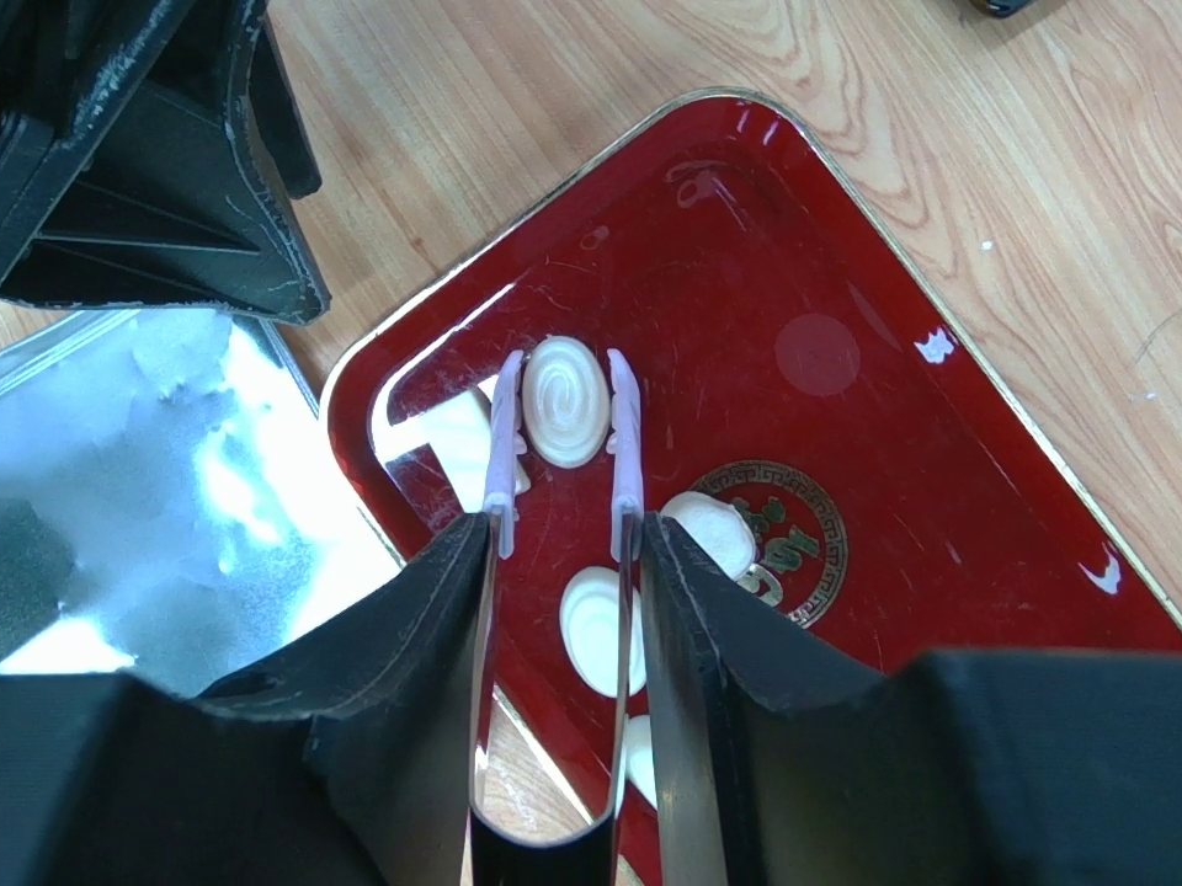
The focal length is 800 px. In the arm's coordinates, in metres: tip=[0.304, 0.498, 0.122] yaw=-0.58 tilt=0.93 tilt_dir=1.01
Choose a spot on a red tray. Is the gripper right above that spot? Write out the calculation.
Red tray: at (701, 256)
Going straight down, the gripper lands at: (575, 509)
Error right in the picture: about 0.038 m
Error up in the picture: about 0.077 m
Picture right, in the arm's axes = (cos(yaw), sin(yaw)) = (cos(-0.58), sin(-0.58)) = (0.836, -0.548)
Picture up, in the arm's axes = (-sin(yaw), cos(yaw)) = (0.548, 0.836)
Move = error right * picture right + error up * picture up = 0.038 * (0.836, -0.548) + 0.077 * (0.548, 0.836) = (0.074, 0.044) m
Goal = tip + move = (0.304, 0.498) + (0.074, 0.044) = (0.378, 0.542) m
Distance to move = sqrt(0.074^2 + 0.044^2) = 0.086 m
Lined up (within 0.02 m)? 0.086 >= 0.02, so no
